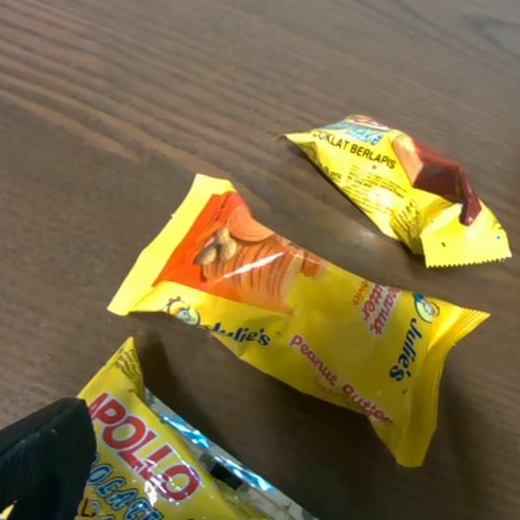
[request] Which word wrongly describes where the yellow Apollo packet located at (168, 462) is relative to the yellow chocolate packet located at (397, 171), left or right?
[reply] right
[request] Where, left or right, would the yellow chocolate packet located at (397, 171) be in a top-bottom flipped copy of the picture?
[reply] right
